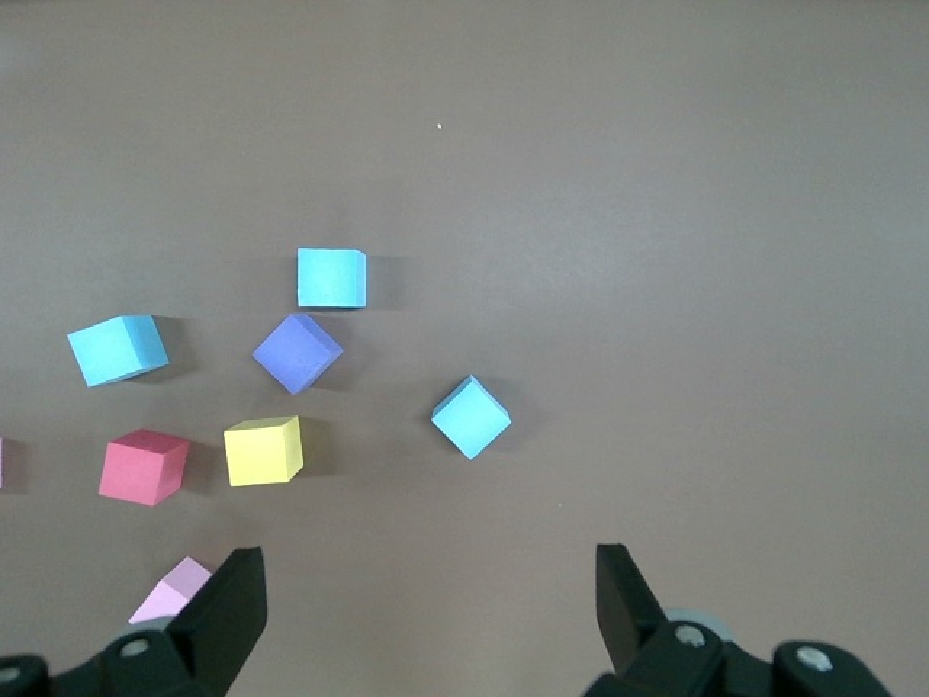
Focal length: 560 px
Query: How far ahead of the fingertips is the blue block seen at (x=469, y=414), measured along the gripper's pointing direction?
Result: Around 16.6 inches.
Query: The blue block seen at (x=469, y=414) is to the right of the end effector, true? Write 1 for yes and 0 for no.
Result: 1
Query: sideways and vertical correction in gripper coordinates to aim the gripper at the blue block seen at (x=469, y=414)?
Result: 0.6 inches to the right, 2.2 inches down.
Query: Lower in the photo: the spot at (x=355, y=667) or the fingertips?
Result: The spot at (x=355, y=667).
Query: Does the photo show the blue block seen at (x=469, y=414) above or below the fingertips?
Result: Above.
